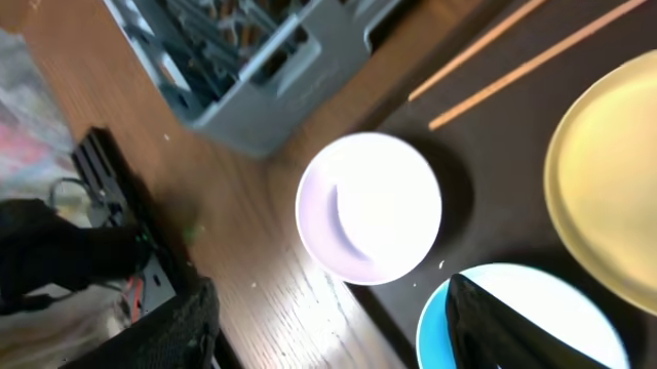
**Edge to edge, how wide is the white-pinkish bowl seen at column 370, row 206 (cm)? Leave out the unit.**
11.8

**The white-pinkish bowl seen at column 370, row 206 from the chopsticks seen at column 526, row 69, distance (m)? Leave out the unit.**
0.172

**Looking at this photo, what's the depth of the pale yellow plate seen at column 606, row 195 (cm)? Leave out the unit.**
23.8

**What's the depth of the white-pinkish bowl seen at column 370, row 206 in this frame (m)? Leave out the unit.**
0.299

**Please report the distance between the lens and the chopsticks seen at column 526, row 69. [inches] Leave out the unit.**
10.7

